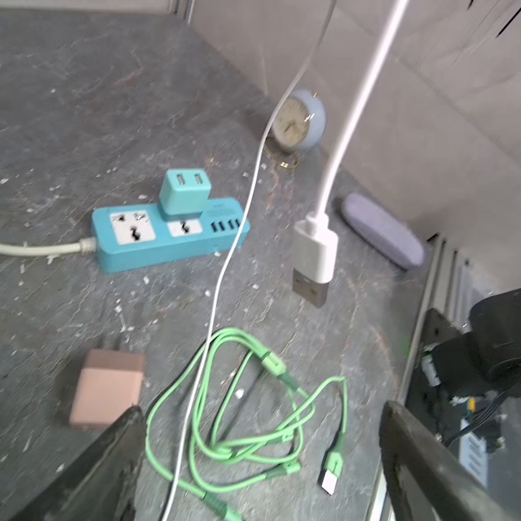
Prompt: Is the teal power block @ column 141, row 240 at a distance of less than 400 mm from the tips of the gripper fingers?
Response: Yes.

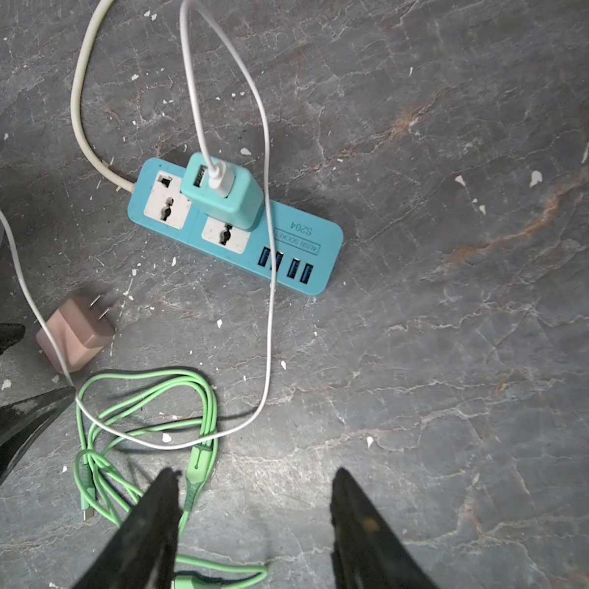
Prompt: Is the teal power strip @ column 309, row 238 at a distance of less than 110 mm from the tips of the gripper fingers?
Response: No.

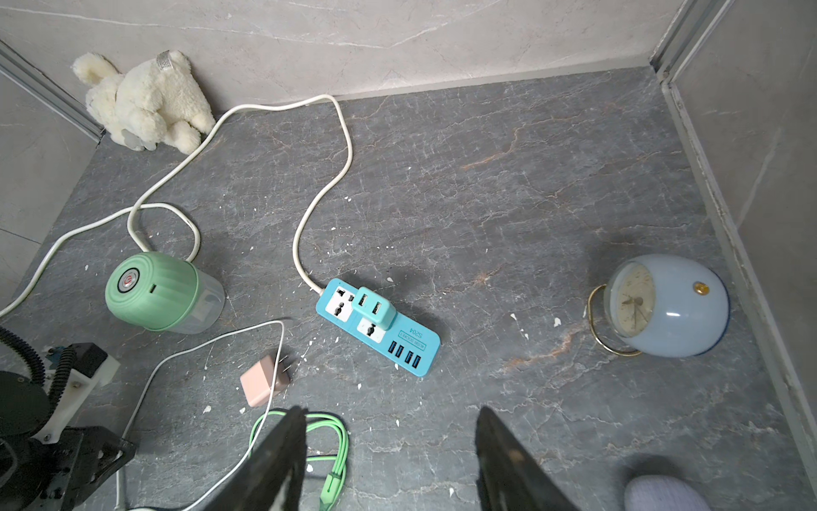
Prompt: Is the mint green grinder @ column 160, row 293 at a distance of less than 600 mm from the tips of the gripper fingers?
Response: Yes.

